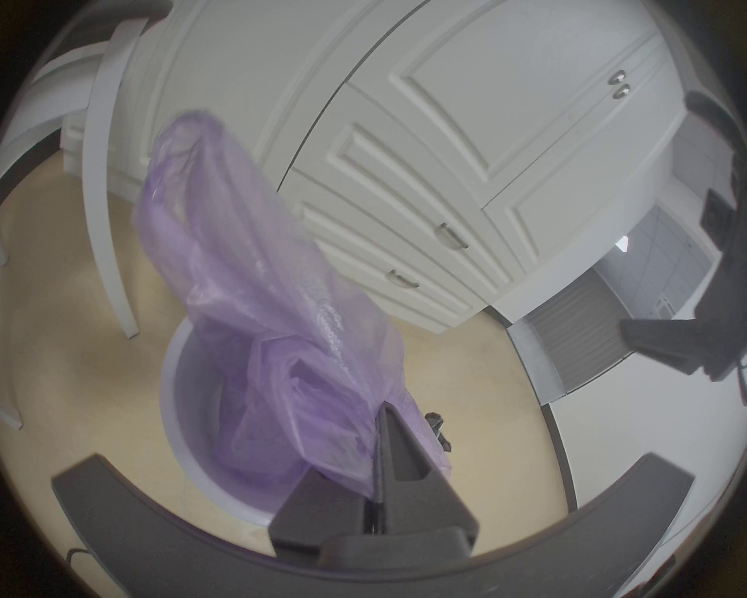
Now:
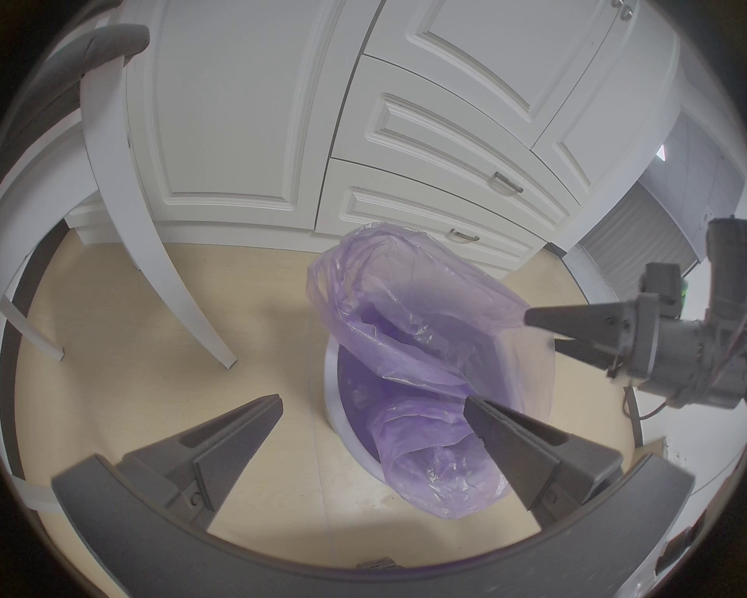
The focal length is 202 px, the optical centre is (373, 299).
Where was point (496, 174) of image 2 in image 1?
[444, 225]
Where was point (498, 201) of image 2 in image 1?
[442, 252]
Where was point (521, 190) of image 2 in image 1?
[466, 246]
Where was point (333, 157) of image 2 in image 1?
[293, 167]
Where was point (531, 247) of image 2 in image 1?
[471, 306]
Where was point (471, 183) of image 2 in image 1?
[418, 228]
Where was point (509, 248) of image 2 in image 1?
[449, 303]
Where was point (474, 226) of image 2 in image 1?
[415, 272]
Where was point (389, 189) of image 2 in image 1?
[337, 214]
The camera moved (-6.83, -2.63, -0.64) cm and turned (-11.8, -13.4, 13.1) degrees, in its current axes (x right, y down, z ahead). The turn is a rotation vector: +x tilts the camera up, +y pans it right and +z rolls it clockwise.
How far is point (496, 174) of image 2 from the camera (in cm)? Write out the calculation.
In image 1: (444, 225)
Lens distortion: too large to triangulate
Estimated depth: about 36.8 cm
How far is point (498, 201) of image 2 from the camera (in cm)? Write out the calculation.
In image 1: (442, 252)
Lens distortion: too large to triangulate
Estimated depth: about 43.7 cm
